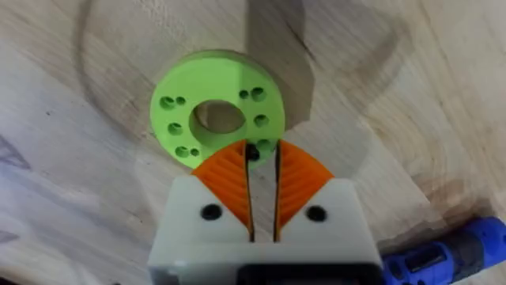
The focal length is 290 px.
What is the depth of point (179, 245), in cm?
11.7
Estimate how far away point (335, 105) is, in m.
0.21
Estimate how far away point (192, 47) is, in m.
0.18
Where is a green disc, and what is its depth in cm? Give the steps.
Location: (215, 75)
Edges: (150, 109), (283, 108)
Span in the image = √((283 − 150)² + (109 − 108)²) = 133 px
Real span ≈ 8.5 cm
Depth = focal length × real span ÷ span in the image = 290 × 8.5 ÷ 133 = 18.5 cm
